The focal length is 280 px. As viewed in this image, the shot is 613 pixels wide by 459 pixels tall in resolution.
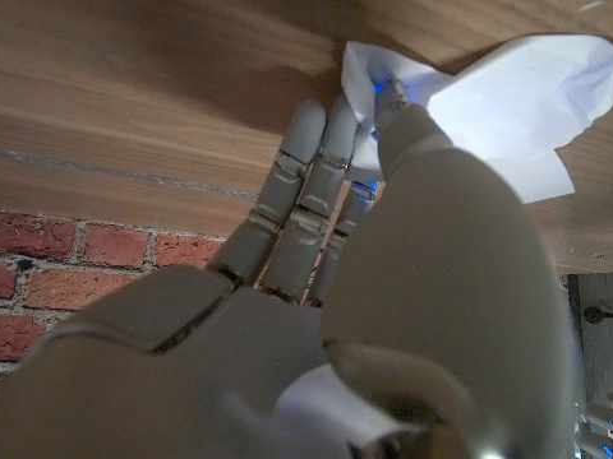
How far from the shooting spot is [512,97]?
4.32 inches

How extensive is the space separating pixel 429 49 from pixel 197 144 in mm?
150

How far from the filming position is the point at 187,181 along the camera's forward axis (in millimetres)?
268

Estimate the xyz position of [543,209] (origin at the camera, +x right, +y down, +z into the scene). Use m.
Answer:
(0.208, -0.016, 0.222)

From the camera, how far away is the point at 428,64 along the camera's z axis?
0.339ft

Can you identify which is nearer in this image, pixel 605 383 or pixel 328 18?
pixel 328 18

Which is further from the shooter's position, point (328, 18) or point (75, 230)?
point (75, 230)

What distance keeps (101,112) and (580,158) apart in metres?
0.268

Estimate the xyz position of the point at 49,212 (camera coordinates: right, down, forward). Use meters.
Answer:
(-0.367, -0.022, 0.471)

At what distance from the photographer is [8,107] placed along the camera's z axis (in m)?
0.186

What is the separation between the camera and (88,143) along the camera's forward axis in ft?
0.715

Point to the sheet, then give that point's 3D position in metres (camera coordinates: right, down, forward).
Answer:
[533, 94], at (0.093, -0.051, 0.106)

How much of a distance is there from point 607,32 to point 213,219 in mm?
388

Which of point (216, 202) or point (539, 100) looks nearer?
point (539, 100)

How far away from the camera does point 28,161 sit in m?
0.266

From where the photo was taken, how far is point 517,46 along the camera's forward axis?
8.8cm

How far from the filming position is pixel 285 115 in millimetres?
149

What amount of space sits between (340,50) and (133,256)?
0.497 metres
